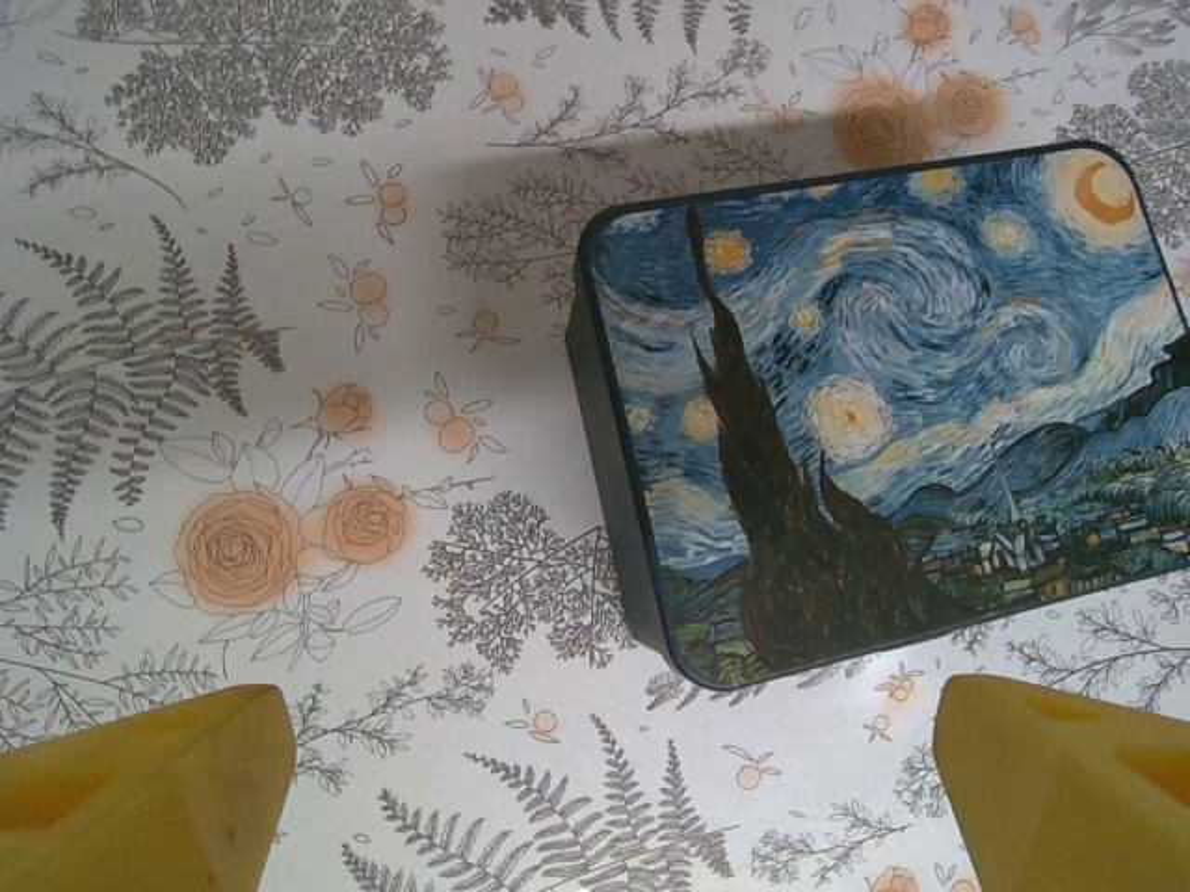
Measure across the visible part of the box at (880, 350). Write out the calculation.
Real span ≈ 12.7 cm
Edge pixels: (844, 176), (940, 635)
Span in pixels = √((940 - 844)² + (635 - 176)²) = 469 px
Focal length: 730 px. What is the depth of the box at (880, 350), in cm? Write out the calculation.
Depth = focal length × real span / span in pixels = 730 × 12.7 / 469 = 19.8 cm
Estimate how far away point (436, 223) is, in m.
0.27
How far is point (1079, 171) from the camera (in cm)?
21.5
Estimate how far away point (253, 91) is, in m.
0.26
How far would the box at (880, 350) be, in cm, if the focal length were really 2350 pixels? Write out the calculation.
Depth = focal length × real span / span in pixels = 2350 × 12.7 / 469 = 63.6 cm
